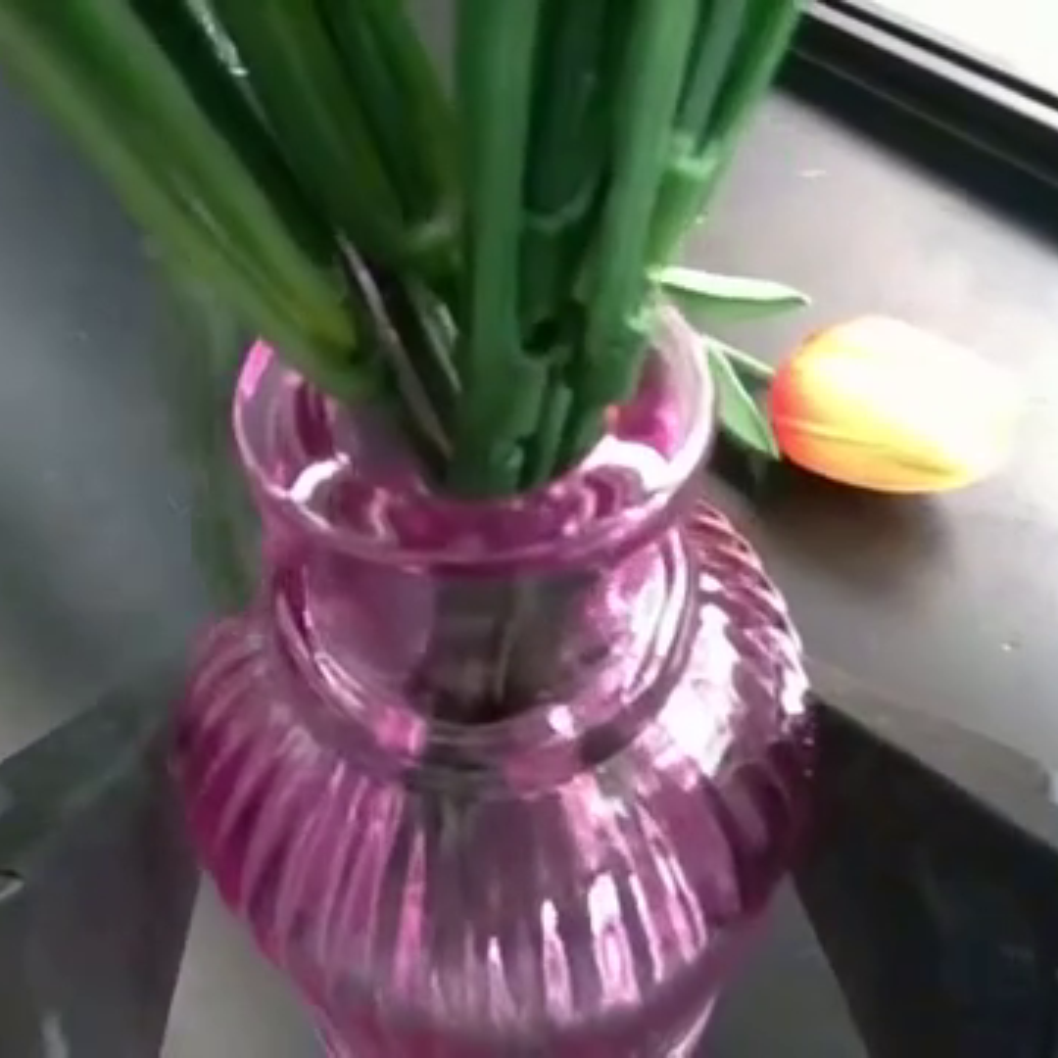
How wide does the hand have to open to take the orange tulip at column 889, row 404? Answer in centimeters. 4.8 centimeters
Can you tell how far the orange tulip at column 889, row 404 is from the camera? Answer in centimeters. 19.0 centimeters
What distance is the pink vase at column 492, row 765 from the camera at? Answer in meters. 0.077 meters
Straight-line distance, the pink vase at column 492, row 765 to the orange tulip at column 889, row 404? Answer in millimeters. 151 millimeters
